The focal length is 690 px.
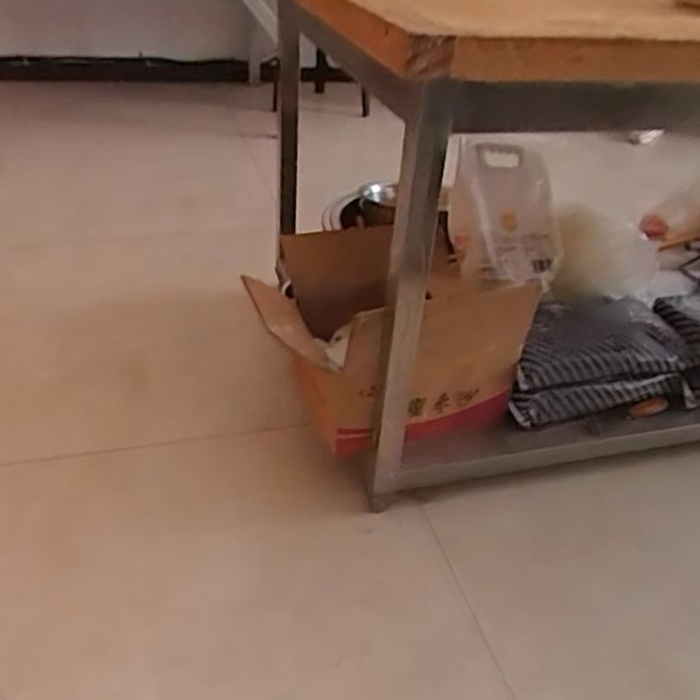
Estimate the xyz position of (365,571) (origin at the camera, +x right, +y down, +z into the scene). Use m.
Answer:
(0.020, 0.281, 0.868)

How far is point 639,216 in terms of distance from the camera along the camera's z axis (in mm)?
1523

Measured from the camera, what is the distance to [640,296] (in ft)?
3.652

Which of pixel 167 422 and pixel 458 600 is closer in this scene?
pixel 458 600

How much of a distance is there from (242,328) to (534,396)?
0.739m

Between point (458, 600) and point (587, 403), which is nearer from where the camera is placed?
point (458, 600)

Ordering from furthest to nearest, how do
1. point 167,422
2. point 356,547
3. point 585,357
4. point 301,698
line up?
point 167,422 → point 585,357 → point 356,547 → point 301,698

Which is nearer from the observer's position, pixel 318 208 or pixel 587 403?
pixel 587 403

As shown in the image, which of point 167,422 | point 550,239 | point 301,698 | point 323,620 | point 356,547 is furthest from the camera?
point 167,422

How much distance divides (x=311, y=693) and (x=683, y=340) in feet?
2.241

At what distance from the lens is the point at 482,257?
1089 mm

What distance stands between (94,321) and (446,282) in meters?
0.867

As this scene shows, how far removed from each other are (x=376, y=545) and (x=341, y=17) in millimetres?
640

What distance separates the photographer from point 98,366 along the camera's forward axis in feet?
4.958

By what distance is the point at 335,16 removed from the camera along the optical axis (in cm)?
76.7

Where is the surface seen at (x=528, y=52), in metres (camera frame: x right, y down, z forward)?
(0.157, -0.263, 0.607)

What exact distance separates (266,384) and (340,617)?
25.82 inches

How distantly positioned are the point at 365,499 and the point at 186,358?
0.679m

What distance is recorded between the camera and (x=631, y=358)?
96.3cm

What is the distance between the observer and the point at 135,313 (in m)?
1.581

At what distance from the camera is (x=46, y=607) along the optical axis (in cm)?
82.7

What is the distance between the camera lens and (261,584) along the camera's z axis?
0.861m

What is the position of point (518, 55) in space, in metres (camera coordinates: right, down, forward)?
(0.150, -0.261, 0.610)
